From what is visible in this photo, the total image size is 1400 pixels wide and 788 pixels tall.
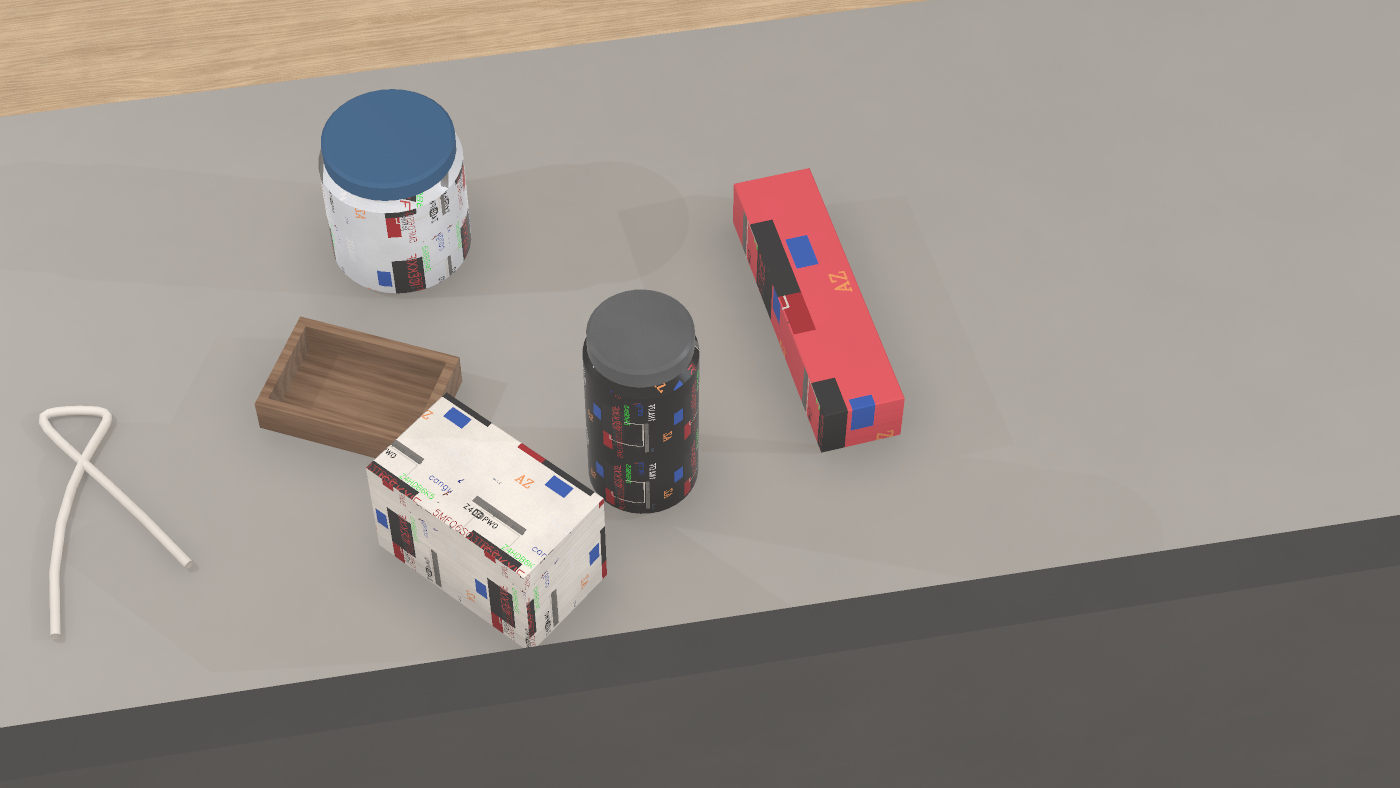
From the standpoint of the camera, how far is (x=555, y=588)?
1.38m

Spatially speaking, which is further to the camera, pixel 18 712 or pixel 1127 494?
pixel 1127 494

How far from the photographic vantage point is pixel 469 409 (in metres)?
1.40

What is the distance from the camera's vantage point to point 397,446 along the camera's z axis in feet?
4.54

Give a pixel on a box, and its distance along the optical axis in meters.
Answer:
(817, 311), 1.495 meters

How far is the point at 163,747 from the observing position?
82.3 cm

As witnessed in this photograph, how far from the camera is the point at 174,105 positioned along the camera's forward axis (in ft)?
5.39

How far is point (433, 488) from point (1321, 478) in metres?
0.52

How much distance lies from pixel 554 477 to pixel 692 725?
0.51 meters

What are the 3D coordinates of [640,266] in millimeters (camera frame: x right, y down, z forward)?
(-37, -79, 1564)

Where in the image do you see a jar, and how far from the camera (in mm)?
(641,401), 1359 mm

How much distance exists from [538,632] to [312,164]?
391mm

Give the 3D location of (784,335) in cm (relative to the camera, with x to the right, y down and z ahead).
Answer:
(5.1, -3.5, 150.8)

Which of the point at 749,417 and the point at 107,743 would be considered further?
the point at 749,417

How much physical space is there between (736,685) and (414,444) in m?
0.56

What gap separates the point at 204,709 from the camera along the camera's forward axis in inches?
32.75

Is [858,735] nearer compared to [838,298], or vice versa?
[858,735]

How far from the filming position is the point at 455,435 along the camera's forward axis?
1.39 meters

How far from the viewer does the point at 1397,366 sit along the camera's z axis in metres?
1.52
